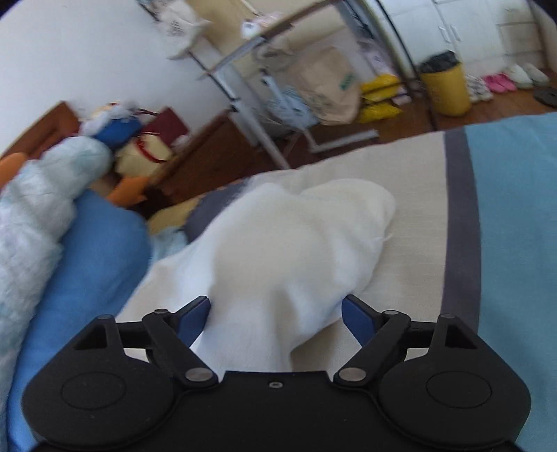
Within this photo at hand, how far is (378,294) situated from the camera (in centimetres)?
17.9

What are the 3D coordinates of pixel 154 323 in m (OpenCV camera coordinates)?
(-0.044, 0.030, 0.085)

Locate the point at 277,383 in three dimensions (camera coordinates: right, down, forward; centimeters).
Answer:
(0.1, 3.5, 5.8)

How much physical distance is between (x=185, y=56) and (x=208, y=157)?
0.946 metres

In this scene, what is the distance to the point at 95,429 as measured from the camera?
0.106ft

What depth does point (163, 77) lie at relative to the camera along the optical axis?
1.083 meters

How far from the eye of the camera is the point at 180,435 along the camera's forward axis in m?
0.038

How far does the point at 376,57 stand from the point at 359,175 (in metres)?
1.308

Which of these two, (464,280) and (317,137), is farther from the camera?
(317,137)

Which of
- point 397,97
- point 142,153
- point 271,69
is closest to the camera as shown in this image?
point 142,153

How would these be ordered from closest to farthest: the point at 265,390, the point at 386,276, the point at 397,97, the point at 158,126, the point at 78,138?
1. the point at 265,390
2. the point at 386,276
3. the point at 78,138
4. the point at 158,126
5. the point at 397,97

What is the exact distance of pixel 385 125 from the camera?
3.727 ft

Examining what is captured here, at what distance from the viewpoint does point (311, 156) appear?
4.232ft

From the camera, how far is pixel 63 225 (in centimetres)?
25.6

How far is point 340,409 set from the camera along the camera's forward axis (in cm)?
4.7

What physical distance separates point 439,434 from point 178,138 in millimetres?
1077

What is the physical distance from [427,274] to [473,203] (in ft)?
0.253

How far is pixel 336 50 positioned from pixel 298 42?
1.129ft

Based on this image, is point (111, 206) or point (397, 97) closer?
point (111, 206)

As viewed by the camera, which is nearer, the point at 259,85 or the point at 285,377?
the point at 285,377

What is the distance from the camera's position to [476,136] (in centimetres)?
20.0

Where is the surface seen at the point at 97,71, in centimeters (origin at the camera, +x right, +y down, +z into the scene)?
(-82.1, -79.3, 79.6)

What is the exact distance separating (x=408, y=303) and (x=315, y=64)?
3.697ft
